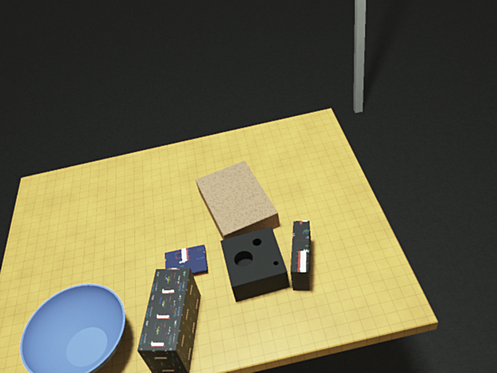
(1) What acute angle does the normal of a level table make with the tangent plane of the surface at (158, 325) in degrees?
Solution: around 90°
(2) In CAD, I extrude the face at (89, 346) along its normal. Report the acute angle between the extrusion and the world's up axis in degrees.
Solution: around 0°
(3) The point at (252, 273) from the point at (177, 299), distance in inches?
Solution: around 6 inches
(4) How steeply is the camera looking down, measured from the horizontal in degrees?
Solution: around 45°
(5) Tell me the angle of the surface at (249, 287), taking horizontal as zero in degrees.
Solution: around 90°
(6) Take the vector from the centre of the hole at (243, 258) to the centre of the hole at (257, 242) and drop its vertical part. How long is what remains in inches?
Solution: around 2 inches
